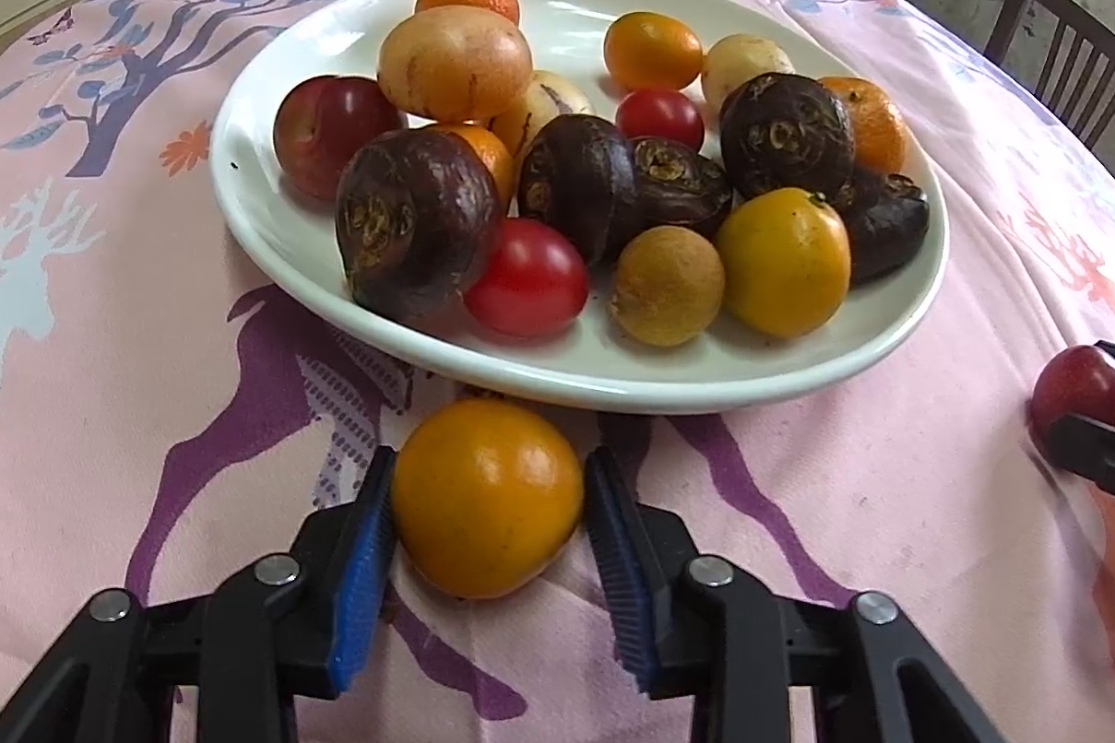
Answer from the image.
[request] Tell me the distance between the camera and the orange fruit.
A. 93 mm
B. 199 mm
[reply] A
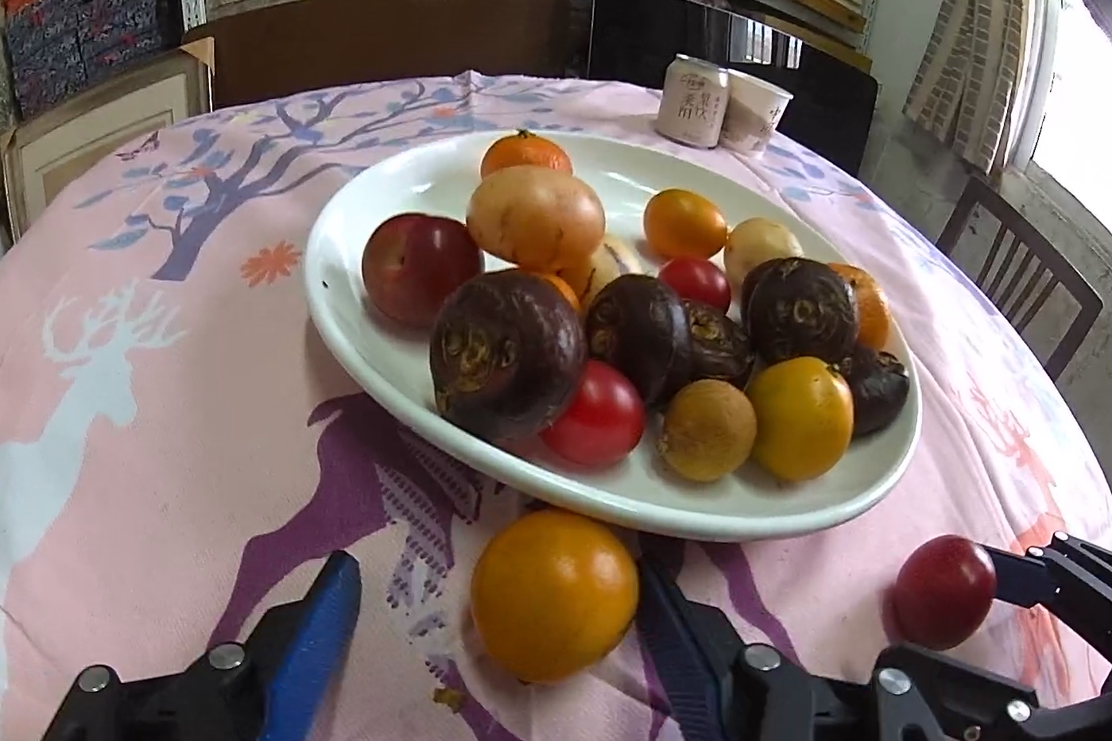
[request] Tell me the distance between the camera and the yellow-orange fruit.
A. 20 mm
B. 34 mm
C. 55 mm
D. 91 mm
[reply] D
